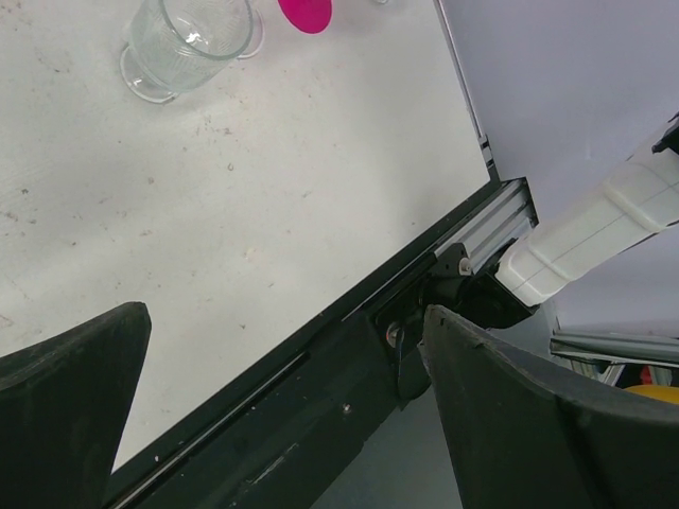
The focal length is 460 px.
**Question:** Looking at this photo, would you say point (x=382, y=375) is nearer to the camera than point (x=601, y=290)?
**Answer:** Yes

**Question:** How far away from the viewer does point (x=238, y=42) sit, in cm? Number only.
**Answer:** 30.9

**Question:** Would you say point (x=488, y=264) sits under 20 cm away from the camera?
**Answer:** No

